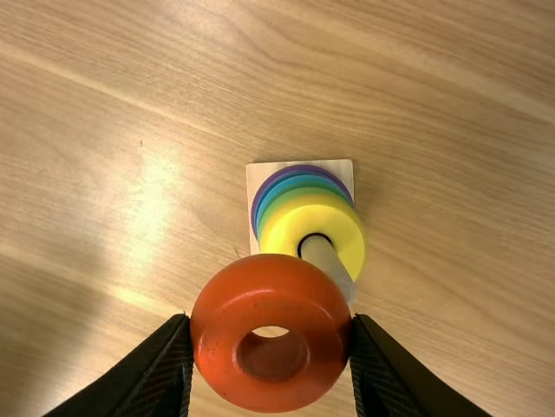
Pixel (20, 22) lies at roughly 26.9 cm from the camera.
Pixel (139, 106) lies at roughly 27.8 cm from the camera.
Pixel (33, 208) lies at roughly 29.3 cm from the camera.
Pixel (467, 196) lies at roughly 28.3 cm from the camera.
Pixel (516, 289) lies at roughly 29.5 cm from the camera.
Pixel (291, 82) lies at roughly 27.2 cm from the camera.
